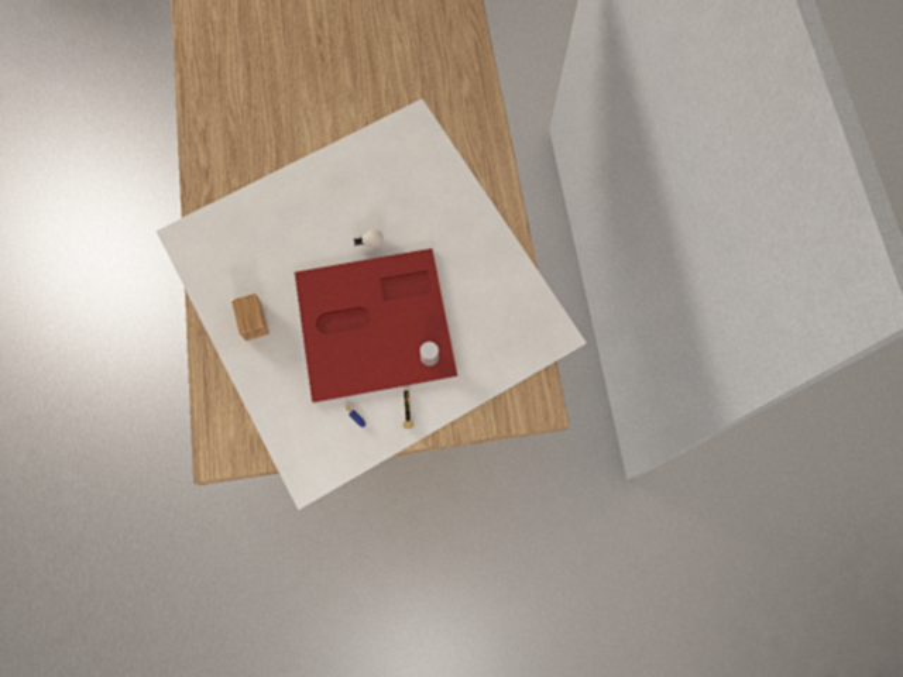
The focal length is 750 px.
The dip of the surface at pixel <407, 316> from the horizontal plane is 0°.
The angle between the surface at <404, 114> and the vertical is 89°.
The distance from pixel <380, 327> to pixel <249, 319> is 17.8cm.
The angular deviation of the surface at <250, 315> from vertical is 90°.
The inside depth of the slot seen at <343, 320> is 0.6cm.
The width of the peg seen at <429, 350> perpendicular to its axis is 2.4cm.
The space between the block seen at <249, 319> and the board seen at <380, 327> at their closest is 4.6cm.
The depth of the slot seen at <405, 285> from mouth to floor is 0.5cm.
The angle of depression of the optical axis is 72°.
